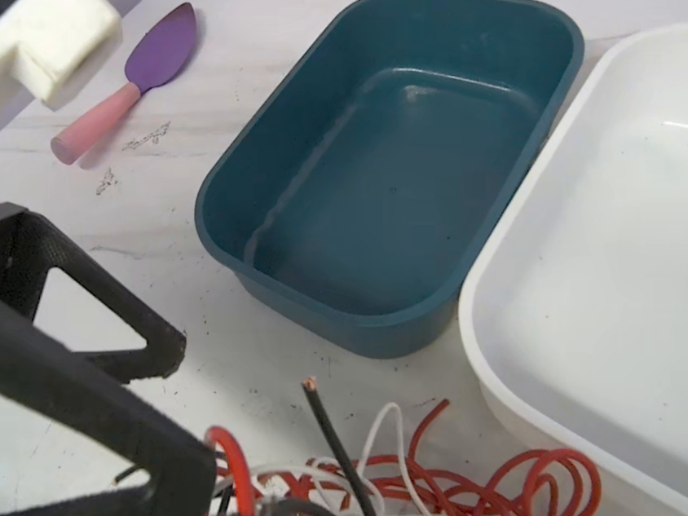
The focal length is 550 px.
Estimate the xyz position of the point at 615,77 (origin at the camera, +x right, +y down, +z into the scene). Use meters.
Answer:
(0.149, -0.098, 0.342)

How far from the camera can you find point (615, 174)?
36.8 centimetres

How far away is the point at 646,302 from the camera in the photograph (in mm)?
324

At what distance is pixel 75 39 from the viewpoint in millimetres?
124

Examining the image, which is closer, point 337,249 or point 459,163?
point 337,249

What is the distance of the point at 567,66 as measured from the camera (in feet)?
1.090

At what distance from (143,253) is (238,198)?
0.307 ft

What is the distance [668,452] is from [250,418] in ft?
0.660

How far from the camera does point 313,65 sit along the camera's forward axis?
38.4 centimetres

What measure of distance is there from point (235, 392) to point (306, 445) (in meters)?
0.053

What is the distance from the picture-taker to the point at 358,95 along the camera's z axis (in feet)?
1.425

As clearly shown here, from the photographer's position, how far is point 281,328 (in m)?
0.346

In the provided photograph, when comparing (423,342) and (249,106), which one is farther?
(249,106)

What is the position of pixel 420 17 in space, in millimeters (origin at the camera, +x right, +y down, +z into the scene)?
(52, -165, 410)

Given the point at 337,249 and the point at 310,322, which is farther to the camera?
the point at 337,249

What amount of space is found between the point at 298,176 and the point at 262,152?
0.140ft

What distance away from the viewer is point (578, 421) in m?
0.296
